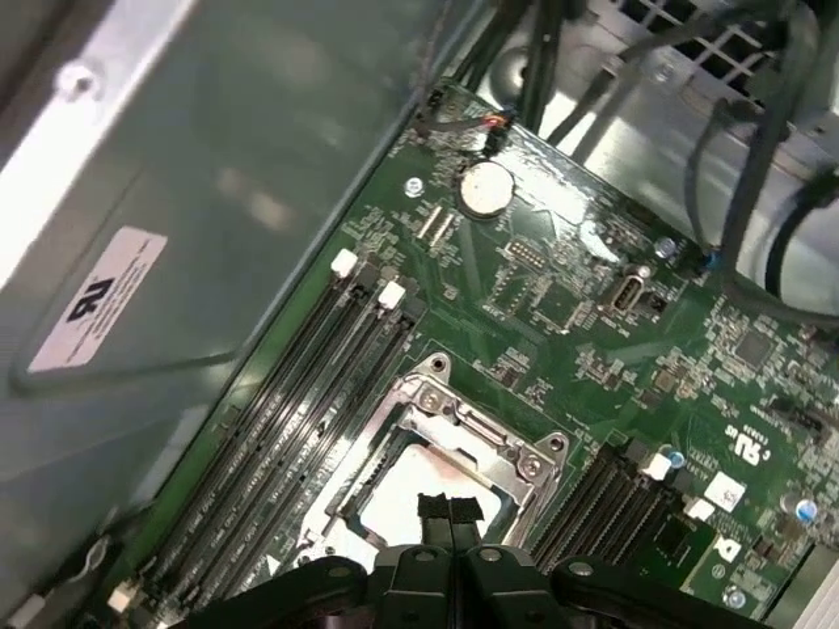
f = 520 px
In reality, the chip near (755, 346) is 1.3 cm wide.
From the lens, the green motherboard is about 20.5 cm away.
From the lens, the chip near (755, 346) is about 20.5 cm away.
